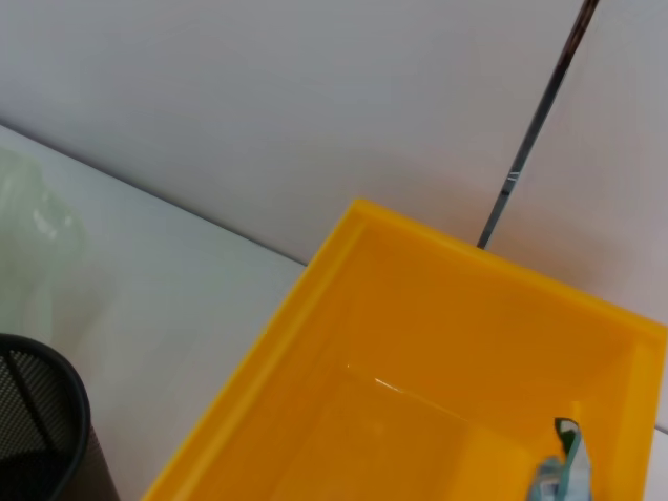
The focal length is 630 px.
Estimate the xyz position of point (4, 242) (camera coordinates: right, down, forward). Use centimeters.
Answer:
(-19.1, -0.5, 37.5)

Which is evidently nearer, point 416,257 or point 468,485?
point 416,257

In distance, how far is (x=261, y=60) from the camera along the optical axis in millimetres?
317

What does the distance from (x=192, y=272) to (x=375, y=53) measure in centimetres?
18.1

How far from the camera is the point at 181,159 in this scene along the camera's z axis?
0.398 meters

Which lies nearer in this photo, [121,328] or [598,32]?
[598,32]

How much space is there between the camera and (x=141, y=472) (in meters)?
0.309

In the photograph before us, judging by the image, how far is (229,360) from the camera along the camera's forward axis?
13.91 inches

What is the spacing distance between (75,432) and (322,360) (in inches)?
4.40

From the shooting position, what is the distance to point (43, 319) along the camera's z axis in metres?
0.355

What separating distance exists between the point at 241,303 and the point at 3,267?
0.135 m

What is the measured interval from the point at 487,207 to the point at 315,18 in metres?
0.120

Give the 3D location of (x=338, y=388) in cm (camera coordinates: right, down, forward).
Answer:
(0.3, 7.5, 34.6)

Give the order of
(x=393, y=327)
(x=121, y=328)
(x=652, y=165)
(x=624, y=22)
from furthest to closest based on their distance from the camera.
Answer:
(x=121, y=328) > (x=393, y=327) > (x=652, y=165) > (x=624, y=22)

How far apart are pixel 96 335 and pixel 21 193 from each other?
9.4 cm

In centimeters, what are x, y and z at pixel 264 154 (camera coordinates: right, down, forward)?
(-3.9, -5.4, 36.0)

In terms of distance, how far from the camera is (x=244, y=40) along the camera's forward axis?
0.314 m

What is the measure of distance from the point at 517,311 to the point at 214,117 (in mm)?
197

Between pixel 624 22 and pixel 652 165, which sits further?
pixel 652 165

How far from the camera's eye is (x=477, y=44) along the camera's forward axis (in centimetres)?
26.0

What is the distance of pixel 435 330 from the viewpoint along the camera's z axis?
0.304 m

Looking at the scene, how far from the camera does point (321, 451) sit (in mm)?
322

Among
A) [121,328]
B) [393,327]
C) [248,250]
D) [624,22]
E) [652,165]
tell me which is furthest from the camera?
[248,250]
